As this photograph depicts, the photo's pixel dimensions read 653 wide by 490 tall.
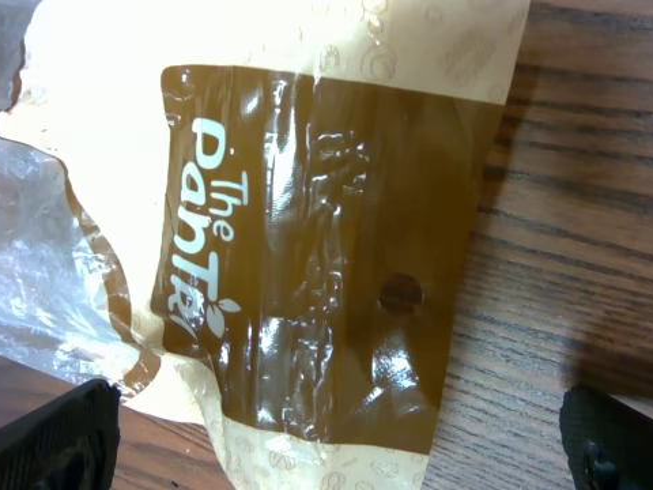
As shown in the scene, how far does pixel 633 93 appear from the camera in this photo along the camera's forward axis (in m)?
0.08

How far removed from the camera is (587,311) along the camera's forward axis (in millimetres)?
94

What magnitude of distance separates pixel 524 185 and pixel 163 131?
0.246ft

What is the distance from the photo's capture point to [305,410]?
9.0cm

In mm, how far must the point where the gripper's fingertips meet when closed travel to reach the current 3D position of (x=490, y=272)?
44

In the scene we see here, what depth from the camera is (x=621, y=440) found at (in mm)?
72

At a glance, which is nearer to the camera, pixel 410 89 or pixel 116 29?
pixel 410 89

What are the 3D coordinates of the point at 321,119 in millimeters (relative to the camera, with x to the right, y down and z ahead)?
(-1, -20, 70)

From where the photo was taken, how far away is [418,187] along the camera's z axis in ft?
0.24

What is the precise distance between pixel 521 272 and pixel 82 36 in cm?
10.8

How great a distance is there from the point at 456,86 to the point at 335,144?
2.1cm

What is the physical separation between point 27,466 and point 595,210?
0.365 ft

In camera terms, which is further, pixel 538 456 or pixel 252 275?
pixel 538 456

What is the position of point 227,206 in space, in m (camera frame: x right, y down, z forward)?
(-0.018, -0.007, 0.080)

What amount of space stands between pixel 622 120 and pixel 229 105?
2.87 inches

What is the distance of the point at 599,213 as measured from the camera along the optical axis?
0.285ft

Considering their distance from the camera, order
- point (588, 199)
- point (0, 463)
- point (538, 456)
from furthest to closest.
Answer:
point (538, 456), point (588, 199), point (0, 463)

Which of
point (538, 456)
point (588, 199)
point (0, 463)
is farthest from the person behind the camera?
point (538, 456)

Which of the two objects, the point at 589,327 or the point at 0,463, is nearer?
the point at 0,463

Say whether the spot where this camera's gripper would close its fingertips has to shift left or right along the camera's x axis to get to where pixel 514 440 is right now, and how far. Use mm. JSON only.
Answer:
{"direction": "right", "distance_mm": 43}

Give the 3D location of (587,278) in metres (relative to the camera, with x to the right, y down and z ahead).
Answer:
(0.056, 0.007, 0.091)

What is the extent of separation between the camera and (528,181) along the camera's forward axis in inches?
3.59

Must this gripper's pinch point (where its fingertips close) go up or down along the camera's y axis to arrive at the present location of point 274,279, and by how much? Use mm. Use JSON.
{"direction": "up", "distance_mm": 28}

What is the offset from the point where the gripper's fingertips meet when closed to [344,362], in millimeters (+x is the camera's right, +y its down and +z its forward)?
(-2, -12, -10)

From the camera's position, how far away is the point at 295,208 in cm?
7.6

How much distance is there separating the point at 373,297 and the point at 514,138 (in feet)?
0.15

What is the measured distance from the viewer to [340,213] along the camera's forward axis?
7.5 cm
